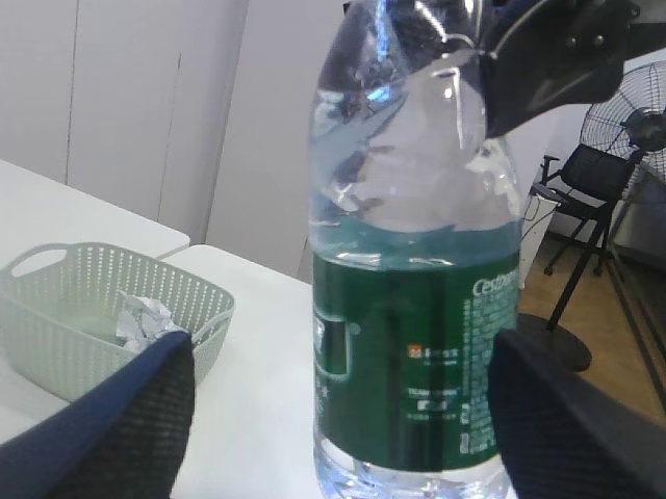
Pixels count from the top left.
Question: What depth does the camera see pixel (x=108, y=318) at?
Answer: 597 mm.

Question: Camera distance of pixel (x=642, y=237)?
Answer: 3954 mm.

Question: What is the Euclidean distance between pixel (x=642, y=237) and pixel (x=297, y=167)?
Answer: 3225 mm.

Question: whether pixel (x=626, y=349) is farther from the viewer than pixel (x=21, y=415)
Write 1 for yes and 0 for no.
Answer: 1

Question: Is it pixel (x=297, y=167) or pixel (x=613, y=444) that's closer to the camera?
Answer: Pixel (x=613, y=444).

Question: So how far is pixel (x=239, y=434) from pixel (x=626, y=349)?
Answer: 2936 mm.

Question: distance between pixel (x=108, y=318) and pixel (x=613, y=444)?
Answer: 607 mm.

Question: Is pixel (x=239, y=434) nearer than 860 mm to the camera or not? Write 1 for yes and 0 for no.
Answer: 1

